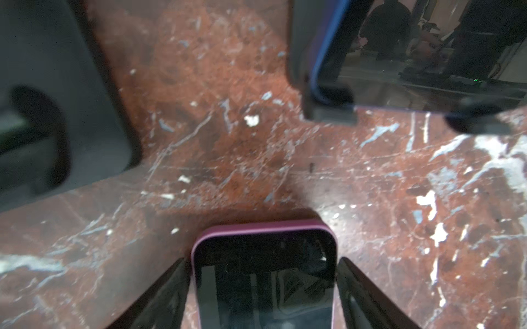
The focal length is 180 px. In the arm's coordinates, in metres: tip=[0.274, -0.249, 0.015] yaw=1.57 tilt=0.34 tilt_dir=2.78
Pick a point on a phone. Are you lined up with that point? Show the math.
Phone: pixel (264, 266)
Spot straight below the gripper: (262, 267)
Error right in the image ≈ 0.000 m
Error up in the image ≈ 0.005 m
Image right, in the arm's axes = (cos(yaw), sin(yaw)) = (cos(1.57), sin(1.57)) = (0.001, 1.000)
Image up, in the arm's axes = (-sin(yaw), cos(yaw)) = (-1.000, 0.001)
Move = error right × image right + error up × image up = 0.000 × (0.001, 1.000) + 0.005 × (-1.000, 0.001) = (-0.005, 0.000) m
Target = tip + move = (0.274, -0.249) + (-0.005, 0.000) = (0.269, -0.249) m
Length of the move = √((-0.005)² + 0.000²) = 0.005 m
Lined up (within 0.02 m)? 0.005 < 0.02, so yes
